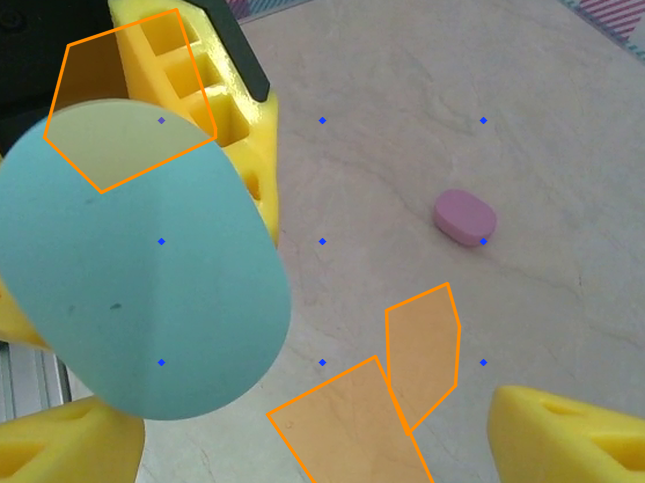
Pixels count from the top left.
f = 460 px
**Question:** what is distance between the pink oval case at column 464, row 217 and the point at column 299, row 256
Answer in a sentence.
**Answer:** Taking depth into account, the pink oval case at column 464, row 217 and the point at column 299, row 256 are 15.9 cm apart.

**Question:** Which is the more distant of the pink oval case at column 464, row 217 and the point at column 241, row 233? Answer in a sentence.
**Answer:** Depth comparison of the pink oval case at column 464, row 217 and the point at column 241, row 233: the farther is the pink oval case at column 464, row 217.

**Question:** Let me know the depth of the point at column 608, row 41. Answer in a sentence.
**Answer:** Seen from the camera, the point at column 608, row 41 lies at a depth of 57.4 cm.

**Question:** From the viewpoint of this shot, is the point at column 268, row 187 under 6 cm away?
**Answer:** no

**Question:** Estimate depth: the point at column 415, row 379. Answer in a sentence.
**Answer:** Relative to the camera, the point at column 415, row 379 sits at a depth of 37.4 cm.

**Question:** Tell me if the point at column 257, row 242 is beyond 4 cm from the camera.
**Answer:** yes

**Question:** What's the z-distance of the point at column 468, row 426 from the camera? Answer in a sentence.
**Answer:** The range from the camera to the point at column 468, row 426 is 35.4 cm.

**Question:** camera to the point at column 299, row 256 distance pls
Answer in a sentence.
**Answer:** The point at column 299, row 256 sits 43.8 cm from the camera.

